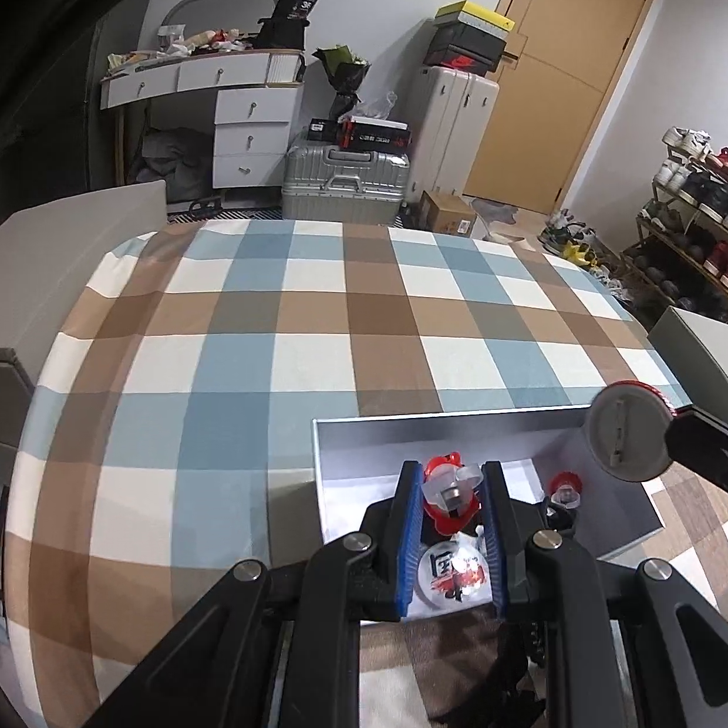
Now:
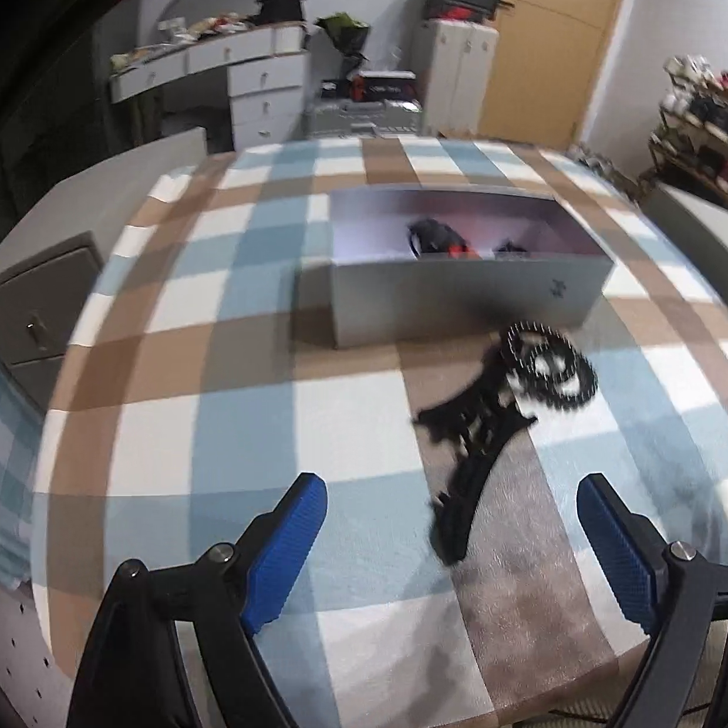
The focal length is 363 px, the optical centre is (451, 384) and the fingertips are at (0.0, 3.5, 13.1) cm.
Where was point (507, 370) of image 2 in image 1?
[527, 655]
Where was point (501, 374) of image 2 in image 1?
[521, 661]
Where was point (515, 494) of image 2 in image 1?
out of view
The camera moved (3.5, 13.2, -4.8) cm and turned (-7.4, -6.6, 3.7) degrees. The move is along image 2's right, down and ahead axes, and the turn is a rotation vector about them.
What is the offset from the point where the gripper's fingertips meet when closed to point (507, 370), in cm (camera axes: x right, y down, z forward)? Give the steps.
Same point in image 1: (527, 655)
Lens distortion: too large to triangulate
Depth by eye ≈ 21.4 cm
Right of the camera = (x - centre x) × depth / focal length = (507 - 451) × 21.4 / 363 = 3.3 cm
Down from the camera = (y - centre y) × depth / focal length = (370 - 384) × 21.4 / 363 = -0.8 cm
Offset = (right, down, depth) - fingertips = (3.3, -0.8, 21.4) - (0.0, 3.5, 13.1) = (3.3, -4.3, 8.3) cm
Is that point where the fingertips would close? no
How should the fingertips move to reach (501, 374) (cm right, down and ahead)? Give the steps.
Same point in image 1: (521, 661)
Lens distortion: too large to triangulate
Depth by eye ≈ 21.1 cm
Right of the camera = (x - centre x) × depth / focal length = (501 - 451) × 21.1 / 363 = 2.9 cm
Down from the camera = (y - centre y) × depth / focal length = (374 - 384) × 21.1 / 363 = -0.6 cm
Offset = (right, down, depth) - fingertips = (2.9, -0.6, 21.1) - (0.0, 3.5, 13.1) = (2.9, -4.1, 8.0) cm
Is that point where the fingertips would close? no
